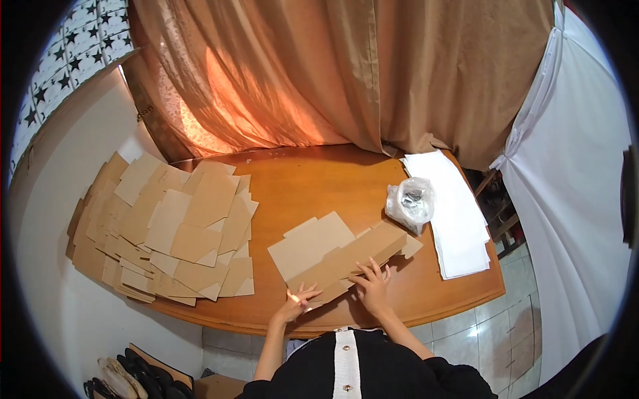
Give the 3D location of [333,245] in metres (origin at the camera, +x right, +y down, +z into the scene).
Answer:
(0.029, 0.154, 0.646)

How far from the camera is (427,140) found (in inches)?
33.55

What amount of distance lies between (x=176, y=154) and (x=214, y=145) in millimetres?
250

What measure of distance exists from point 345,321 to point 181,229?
644mm

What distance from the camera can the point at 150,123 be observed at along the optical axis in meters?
0.70

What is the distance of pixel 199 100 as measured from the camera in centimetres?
58.8

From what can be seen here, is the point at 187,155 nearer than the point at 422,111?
No

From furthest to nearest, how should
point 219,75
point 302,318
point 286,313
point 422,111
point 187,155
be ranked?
point 187,155 → point 422,111 → point 219,75 → point 302,318 → point 286,313

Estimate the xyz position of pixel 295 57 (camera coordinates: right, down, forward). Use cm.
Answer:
(-9.4, -44.6, 54.1)

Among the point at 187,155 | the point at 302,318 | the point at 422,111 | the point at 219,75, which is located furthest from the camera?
the point at 187,155

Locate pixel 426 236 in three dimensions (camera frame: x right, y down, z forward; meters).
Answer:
(0.347, 0.135, 0.629)

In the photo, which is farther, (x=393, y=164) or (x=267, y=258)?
(x=393, y=164)

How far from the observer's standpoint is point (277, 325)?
0.39 m

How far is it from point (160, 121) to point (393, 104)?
3.613 feet

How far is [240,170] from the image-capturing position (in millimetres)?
835

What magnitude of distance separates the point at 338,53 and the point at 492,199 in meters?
1.87

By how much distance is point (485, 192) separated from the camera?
1586mm

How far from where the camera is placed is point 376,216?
2.283 feet

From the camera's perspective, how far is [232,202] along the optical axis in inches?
28.75

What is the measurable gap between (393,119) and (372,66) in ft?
0.98

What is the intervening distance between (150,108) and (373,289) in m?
1.18

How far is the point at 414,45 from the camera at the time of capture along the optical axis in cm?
46.4

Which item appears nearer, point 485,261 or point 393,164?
point 485,261
